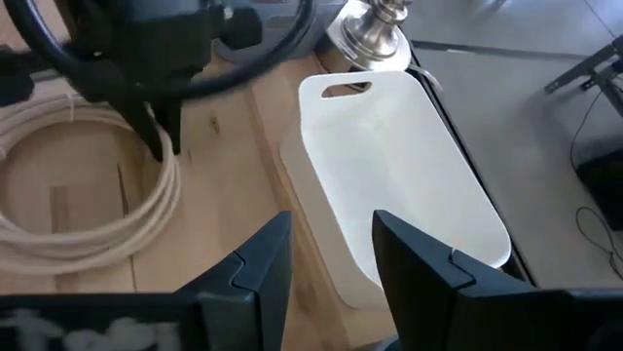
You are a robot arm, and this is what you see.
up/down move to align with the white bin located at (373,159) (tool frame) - down by 5.3 cm
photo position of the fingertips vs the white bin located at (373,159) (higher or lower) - lower
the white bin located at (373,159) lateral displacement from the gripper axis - right by 5.9 cm
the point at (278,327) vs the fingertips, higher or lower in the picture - lower
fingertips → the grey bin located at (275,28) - 26.3 cm
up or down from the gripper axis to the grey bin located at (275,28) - up
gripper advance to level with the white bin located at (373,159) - 24.0 cm
